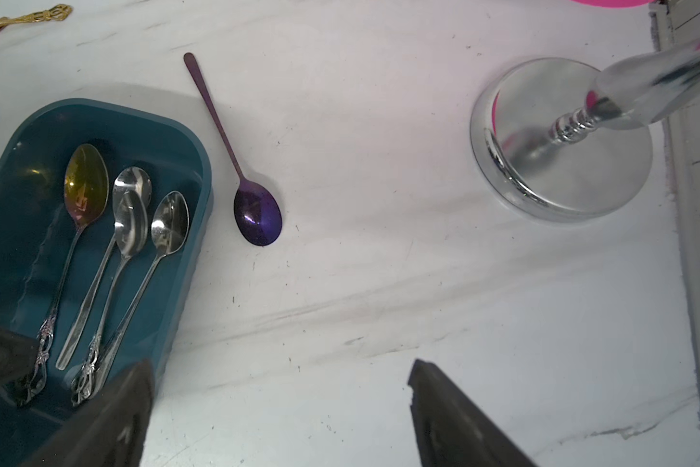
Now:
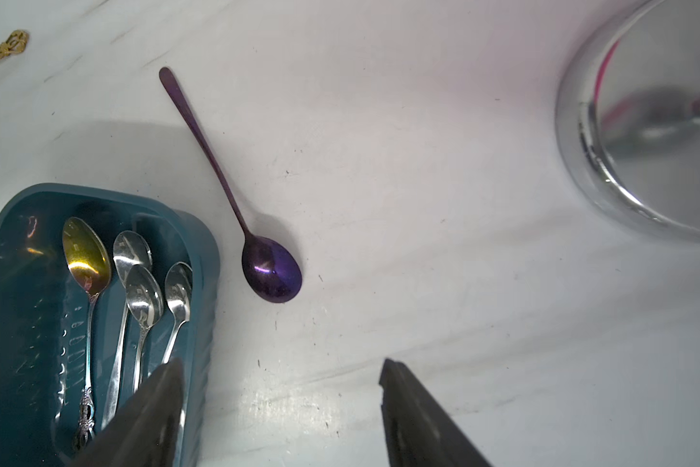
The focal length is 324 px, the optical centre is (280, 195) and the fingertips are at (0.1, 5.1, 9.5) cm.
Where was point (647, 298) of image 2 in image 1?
[538, 260]
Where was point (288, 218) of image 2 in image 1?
[275, 178]
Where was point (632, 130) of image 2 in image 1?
[520, 153]
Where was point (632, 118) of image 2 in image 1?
[518, 146]
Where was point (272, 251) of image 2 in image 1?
[260, 201]
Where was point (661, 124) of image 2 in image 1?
[536, 148]
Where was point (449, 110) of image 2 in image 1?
[401, 116]
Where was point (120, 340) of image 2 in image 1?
[99, 270]
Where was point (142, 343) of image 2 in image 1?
[120, 272]
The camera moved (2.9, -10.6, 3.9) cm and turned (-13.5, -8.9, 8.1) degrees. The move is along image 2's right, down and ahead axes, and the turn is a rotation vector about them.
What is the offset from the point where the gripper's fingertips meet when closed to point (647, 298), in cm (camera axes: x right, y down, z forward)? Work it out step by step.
Match in image 1: (538, 260)
Lens distortion: small
With the camera's turn undone = (538, 260) rotated by (13.5, 8.9, -8.1) degrees = (633, 141)
Disparity in y = 141 − 298 = -157 px
Pixels from centre = 141 − 195 = -54 px
Depth = (focal length × move down − pixels from centre × move ahead) / disparity = (324 × (-10.6) − (-54) × 3.9) / (-157) = (-3434.4 − (-210.6)) / (-157) = -3223.8 / (-157) = 20.5 cm
Right of the camera ≈ 23.4 cm
Down from the camera ≈ 6.1 cm
From the fingertips = (right, down, depth) − fingertips = (23.4, 6.1, 20.5) − (0.1, 5.1, 9.5) = (23.3, 1.0, 11.0) cm
Is that point where the fingertips would close? no
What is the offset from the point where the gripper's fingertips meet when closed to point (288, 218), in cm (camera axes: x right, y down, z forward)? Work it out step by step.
Match in image 1: (275, 178)
Lens distortion: small
With the camera's turn undone = (275, 178) rotated by (13.5, 8.9, -8.1) degrees = (318, 96)
Disparity in y = 96 − 218 = -122 px
Pixels from centre = 96 − 195 = -99 px
Depth = (focal length × move down − pixels from centre × move ahead) / disparity = (324 × (-10.6) − (-99) × 3.9) / (-122) = (-3434.4 − (-386.1)) / (-122) = -3048.3 / (-122) = 25.0 cm
Right of the camera = (x − centre x) × depth / focal length = (288 − 280) × 25.0 / 324 = 0.6 cm
Down from the camera = (y − centre y) × depth / focal length = (218 − 195) × 25.0 / 324 = 1.8 cm
From the fingertips = (right, down, depth) − fingertips = (0.6, 1.8, 25.0) − (0.1, 5.1, 9.5) = (0.5, -3.3, 15.5) cm
Is that point where the fingertips would close? no
